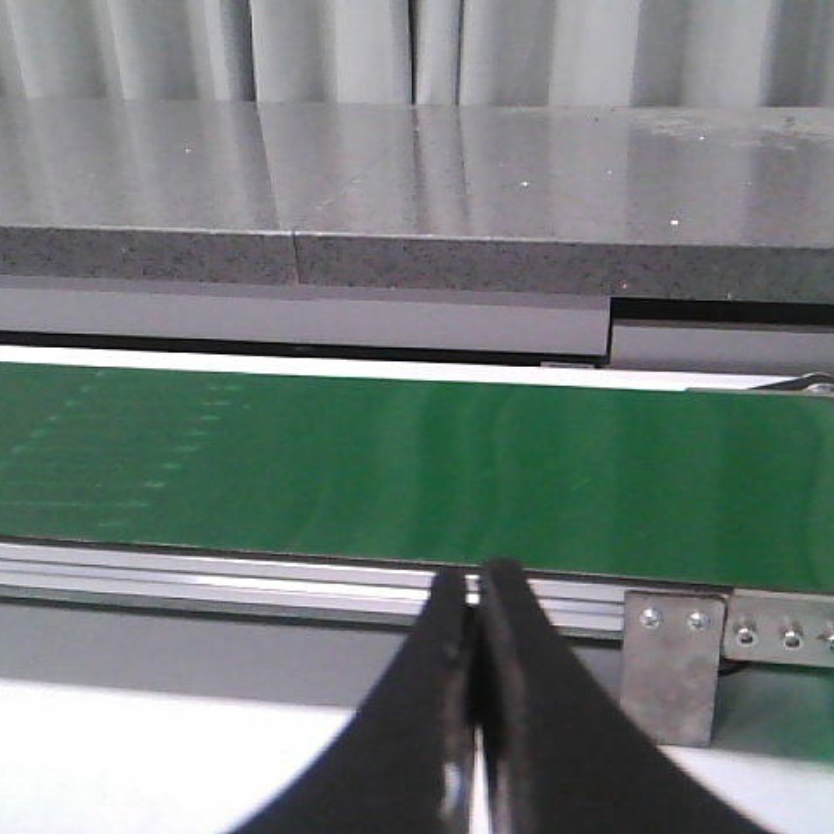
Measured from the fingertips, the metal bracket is 7.9 in away.
